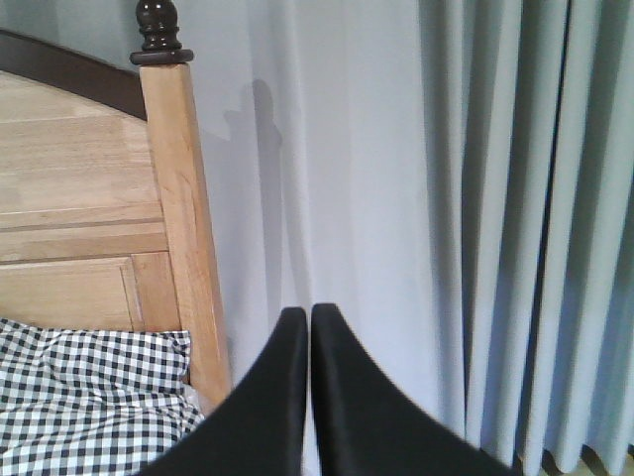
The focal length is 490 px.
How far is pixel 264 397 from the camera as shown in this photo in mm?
79

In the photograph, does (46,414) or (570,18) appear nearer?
(46,414)

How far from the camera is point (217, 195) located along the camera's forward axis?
925mm

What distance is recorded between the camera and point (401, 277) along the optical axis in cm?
93.4

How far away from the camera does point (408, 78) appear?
33.56 inches

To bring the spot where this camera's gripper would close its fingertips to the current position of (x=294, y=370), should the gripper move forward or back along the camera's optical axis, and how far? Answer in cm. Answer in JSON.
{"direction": "back", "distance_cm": 3.3}

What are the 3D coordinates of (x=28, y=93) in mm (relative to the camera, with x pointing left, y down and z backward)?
(423, -187, -750)

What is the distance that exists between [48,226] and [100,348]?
21.9 cm

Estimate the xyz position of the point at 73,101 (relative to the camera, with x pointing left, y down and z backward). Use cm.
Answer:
(35.6, -17.6, -75.5)

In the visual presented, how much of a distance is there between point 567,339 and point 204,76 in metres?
0.972

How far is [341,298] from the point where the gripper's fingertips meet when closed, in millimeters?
829

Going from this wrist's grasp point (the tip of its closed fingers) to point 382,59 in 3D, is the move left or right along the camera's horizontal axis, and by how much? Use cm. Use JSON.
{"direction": "right", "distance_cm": 12.9}

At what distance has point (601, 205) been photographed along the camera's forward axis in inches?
39.82

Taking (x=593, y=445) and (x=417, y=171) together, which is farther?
(x=593, y=445)

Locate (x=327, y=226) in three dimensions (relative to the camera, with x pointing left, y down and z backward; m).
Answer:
(-0.037, 0.017, -0.895)

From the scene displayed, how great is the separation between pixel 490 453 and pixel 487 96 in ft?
2.894

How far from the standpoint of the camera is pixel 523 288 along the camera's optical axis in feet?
3.467

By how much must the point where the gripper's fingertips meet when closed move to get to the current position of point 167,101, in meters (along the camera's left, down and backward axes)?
(0.209, -0.203, -0.618)

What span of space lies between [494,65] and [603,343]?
70.5cm

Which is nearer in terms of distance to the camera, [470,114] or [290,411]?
[290,411]

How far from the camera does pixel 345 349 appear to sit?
0.094m

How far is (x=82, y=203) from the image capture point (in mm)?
800

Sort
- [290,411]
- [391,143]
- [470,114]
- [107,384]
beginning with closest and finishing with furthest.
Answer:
[290,411]
[107,384]
[391,143]
[470,114]

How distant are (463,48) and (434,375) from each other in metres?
0.628

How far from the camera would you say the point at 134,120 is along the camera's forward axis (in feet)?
2.500

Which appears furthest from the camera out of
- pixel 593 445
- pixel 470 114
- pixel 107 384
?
pixel 593 445

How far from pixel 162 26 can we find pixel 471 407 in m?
1.015
